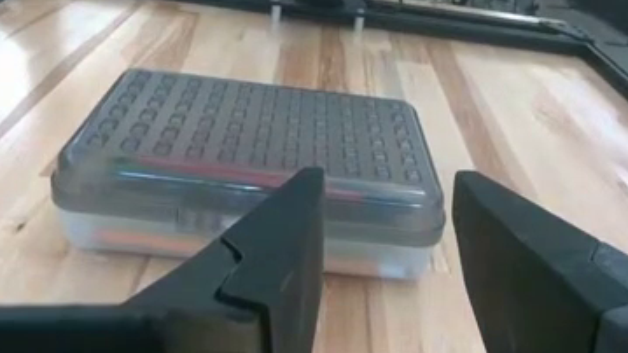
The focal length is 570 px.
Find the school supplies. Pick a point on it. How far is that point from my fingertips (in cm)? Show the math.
Where the fingertips would meet: at (393, 191), depth: about 10.9 cm
School supplies: at (188, 180), depth: about 28.8 cm
Forward = object depth - fingertip depth = 28.8 - 10.9 = 17.9 cm
Right of the fingertips: about -8.7 cm
Down from the fingertips: about 2.5 cm
Straight-line distance = sqrt(forward^2 + right^2 + down^2) = sqrt(17.9^2 + (-8.7)^2 + 2.5^2) = 20.1 cm
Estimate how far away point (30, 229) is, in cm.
32.1
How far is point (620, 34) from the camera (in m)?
4.13
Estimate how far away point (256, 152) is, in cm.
31.3
